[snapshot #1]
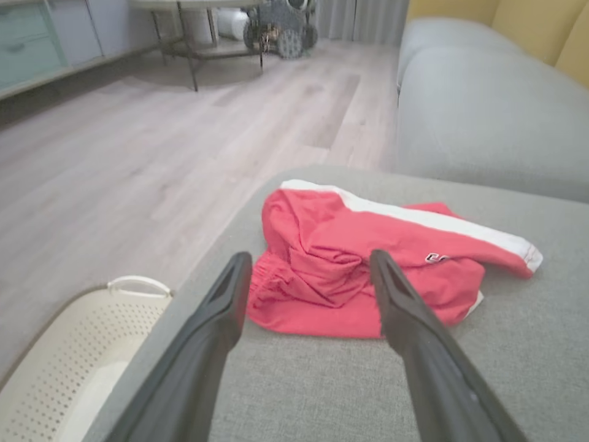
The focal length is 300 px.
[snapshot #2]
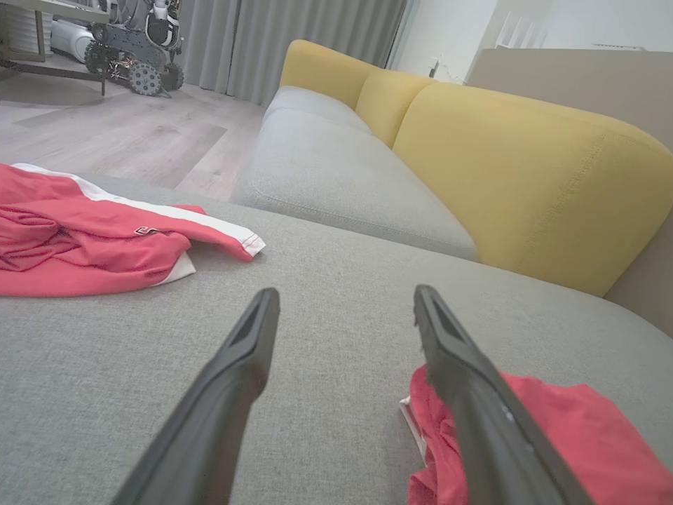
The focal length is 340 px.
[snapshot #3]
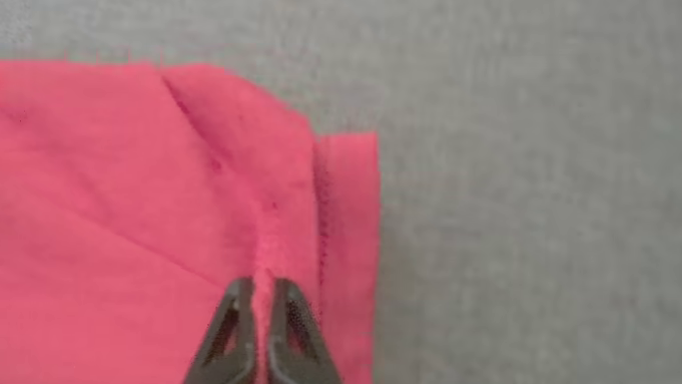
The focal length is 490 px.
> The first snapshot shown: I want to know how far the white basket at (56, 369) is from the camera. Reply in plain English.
The distance from the camera to the white basket at (56, 369) is 51 cm.
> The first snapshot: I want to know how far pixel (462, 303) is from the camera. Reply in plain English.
The camera sees pixel (462, 303) at a depth of 22 cm.
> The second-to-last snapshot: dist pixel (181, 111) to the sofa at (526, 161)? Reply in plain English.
From pixel (181, 111) to the sofa at (526, 161) it is 225 cm.
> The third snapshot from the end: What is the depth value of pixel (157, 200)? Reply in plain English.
The range from the camera to pixel (157, 200) is 100 cm.
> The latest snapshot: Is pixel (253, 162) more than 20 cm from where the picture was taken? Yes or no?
no
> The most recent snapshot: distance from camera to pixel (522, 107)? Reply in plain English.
Pixel (522, 107) has a depth from the camera of 17 cm.
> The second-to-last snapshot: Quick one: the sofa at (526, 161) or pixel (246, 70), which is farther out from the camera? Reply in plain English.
Of pixel (246, 70) and the sofa at (526, 161), the more remote from the camera is pixel (246, 70).
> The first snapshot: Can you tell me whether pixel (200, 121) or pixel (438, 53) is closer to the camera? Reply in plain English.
Between pixel (200, 121) and pixel (438, 53), the one that comes first in depth is pixel (438, 53).
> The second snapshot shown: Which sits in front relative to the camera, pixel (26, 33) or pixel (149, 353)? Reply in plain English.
The nearer to the camera, of pixel (26, 33) and pixel (149, 353), is pixel (149, 353).
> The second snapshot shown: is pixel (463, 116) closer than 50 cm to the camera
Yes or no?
no
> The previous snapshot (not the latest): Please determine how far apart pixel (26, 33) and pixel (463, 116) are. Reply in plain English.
A string stretched from pixel (26, 33) to pixel (463, 116) would measure 307 cm.
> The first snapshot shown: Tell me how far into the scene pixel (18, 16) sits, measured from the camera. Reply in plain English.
The estimated depth of pixel (18, 16) from the camera is 135 cm.
